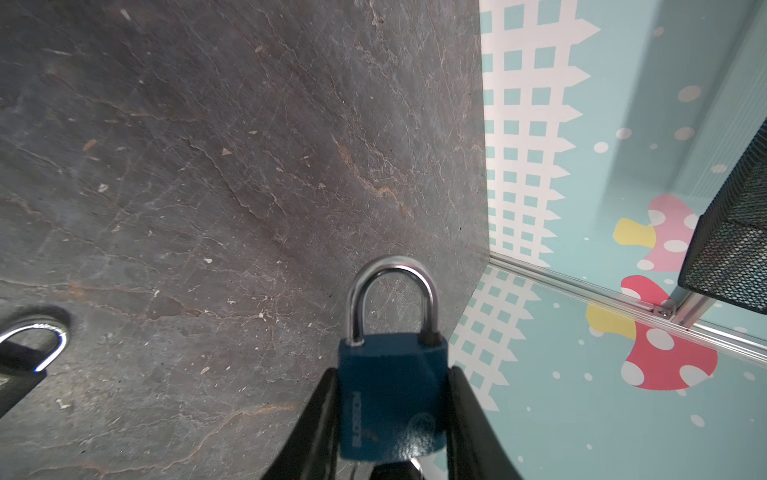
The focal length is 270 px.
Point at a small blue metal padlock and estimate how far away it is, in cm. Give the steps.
Location: (392, 367)
Opposite edges: (338, 359), (447, 359)
Size in the image = 447 - 338 = 109 px
Physical size: about 3.4 cm
Distance from the camera = focal length * physical size / size in the image = 270 * 3.4 / 109 = 8.4 cm
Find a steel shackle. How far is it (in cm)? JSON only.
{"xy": [360, 285], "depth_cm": 9.1}
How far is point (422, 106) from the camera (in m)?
0.360
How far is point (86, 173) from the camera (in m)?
0.143
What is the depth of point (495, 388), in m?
0.651
